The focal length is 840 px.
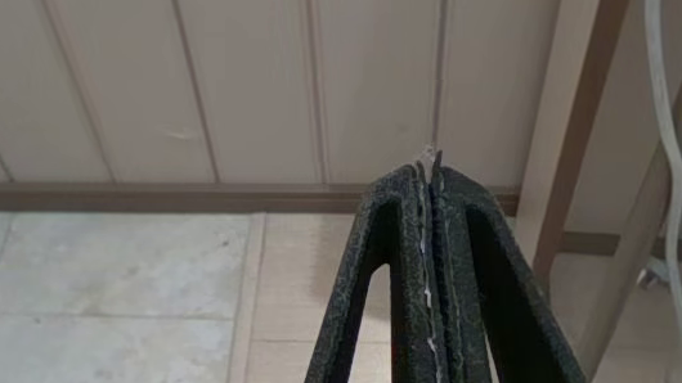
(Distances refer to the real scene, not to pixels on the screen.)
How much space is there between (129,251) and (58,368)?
6.22 inches

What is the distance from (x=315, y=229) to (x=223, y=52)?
0.833 ft

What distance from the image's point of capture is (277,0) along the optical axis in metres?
0.77

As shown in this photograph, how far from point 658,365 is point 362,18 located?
47.1cm

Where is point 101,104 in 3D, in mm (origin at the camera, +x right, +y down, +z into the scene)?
(-252, -91, 884)

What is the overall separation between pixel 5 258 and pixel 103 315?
0.487 ft

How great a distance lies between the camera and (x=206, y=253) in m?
0.96

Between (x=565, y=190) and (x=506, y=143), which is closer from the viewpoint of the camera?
(x=565, y=190)

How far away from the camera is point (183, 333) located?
0.90m

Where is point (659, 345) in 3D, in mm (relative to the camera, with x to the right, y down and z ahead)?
(340, 164, 870)

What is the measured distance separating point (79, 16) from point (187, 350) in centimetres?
35.9

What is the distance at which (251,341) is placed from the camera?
894 mm

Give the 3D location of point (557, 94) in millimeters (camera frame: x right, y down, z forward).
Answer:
(202, -90, 771)

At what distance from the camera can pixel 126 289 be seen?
936mm

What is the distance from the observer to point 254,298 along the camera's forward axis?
3.037 feet

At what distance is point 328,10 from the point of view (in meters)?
0.78

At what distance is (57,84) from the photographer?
0.86m

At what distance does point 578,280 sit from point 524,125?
0.622ft

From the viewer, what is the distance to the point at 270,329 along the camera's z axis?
0.90 m
